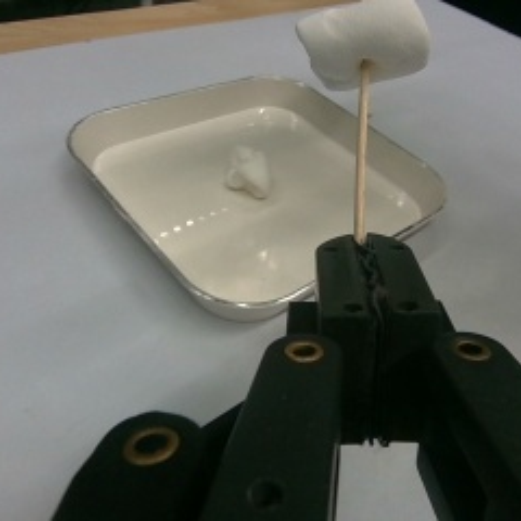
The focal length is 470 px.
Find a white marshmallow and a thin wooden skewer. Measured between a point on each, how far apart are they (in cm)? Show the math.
White marshmallow: at (374, 29), depth ~ 15.1 cm
Thin wooden skewer: at (363, 66), depth ~ 16.3 cm
Difference across the image ~ 0.7 cm
Depth difference = 16.3 - 15.1 = 1.2 cm
Total distance = sqrt(difference across the image**2 + depth difference**2) = sqrt(0.7**2 + 1.2**2) = 1.4 cm
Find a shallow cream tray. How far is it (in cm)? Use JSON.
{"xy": [233, 242], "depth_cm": 21.7}
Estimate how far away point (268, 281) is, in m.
0.204
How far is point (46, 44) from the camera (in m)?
0.358
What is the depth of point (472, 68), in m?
0.417
